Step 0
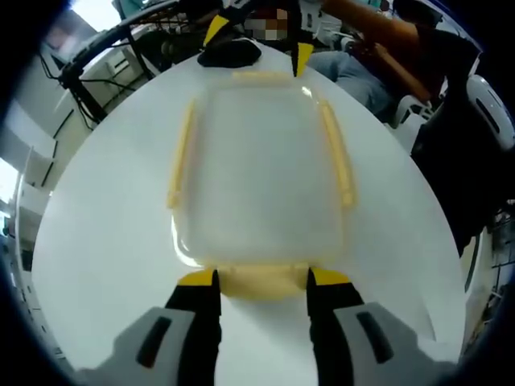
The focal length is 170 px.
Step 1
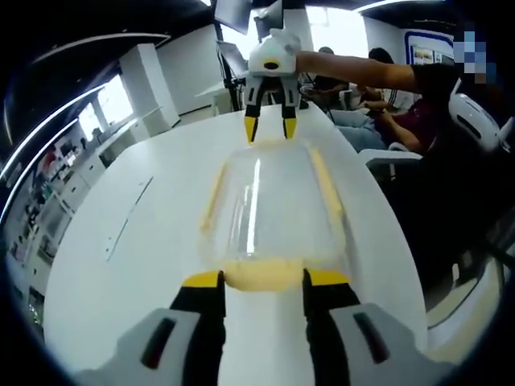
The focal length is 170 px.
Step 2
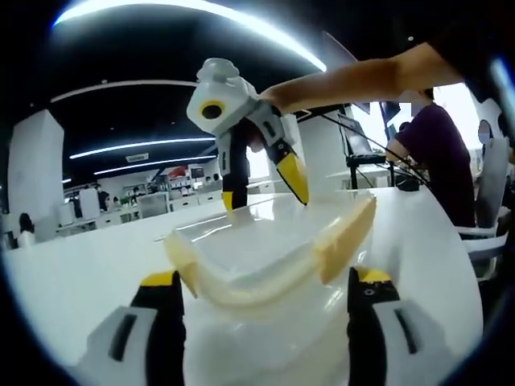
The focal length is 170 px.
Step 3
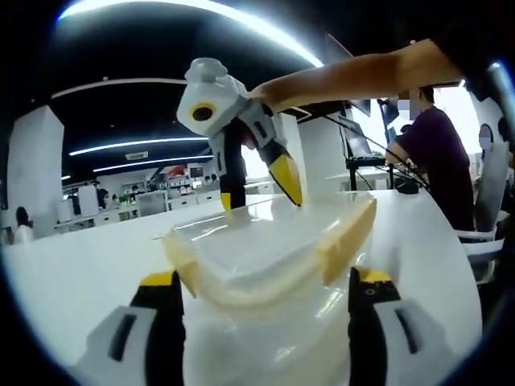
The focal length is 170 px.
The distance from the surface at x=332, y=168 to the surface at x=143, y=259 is 201.0 inches.
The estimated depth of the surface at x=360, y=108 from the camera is 32.5 inches.
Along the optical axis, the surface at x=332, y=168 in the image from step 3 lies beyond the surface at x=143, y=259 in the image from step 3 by 175.7 inches.
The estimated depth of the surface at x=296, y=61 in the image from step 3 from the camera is 90.4 inches.
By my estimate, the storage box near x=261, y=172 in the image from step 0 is 5.8 inches from the camera.
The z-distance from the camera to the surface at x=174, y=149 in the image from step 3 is 200.4 inches.
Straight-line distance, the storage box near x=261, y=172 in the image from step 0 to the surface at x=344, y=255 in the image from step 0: 4.0 inches.
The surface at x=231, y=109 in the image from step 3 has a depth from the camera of 7.1 inches.
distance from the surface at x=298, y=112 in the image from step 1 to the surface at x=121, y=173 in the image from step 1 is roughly 31.2 inches
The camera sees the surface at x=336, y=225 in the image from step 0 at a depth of 5.2 inches.
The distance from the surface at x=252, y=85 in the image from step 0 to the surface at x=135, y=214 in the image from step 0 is 8.0 inches.
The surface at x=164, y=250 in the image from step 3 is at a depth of 11.2 inches.
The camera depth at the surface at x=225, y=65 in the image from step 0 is 7.8 inches.
